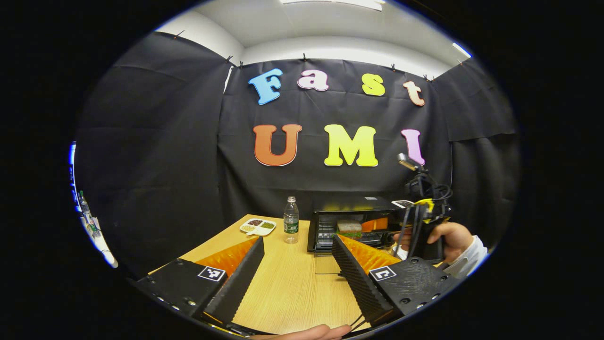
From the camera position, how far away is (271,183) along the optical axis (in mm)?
876

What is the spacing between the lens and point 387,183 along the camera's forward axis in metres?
0.803

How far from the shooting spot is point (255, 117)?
0.895 m

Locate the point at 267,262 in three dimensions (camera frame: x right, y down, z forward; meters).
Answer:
(-0.101, 0.321, 0.389)

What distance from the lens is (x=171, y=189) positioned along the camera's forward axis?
21.85 inches

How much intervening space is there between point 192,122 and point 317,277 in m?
0.961

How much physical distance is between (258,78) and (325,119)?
0.628 metres

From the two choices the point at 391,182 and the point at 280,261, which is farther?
the point at 391,182

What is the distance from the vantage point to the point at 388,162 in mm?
809

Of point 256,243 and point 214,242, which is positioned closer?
point 256,243

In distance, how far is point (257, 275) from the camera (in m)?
0.319

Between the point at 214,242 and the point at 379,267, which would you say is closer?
the point at 379,267

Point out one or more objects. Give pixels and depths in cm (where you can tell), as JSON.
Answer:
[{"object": "oven", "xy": [351, 204], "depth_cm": 49.5}, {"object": "compartment plate", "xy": [256, 227], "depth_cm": 61.2}, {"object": "water bottle", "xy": [291, 227]}]

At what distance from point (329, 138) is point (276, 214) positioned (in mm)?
609

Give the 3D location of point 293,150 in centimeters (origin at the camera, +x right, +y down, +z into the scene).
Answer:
(-4.0, -14.8, 87.6)

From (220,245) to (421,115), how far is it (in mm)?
1424

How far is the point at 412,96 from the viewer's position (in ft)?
2.473

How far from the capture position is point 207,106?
70.1 cm
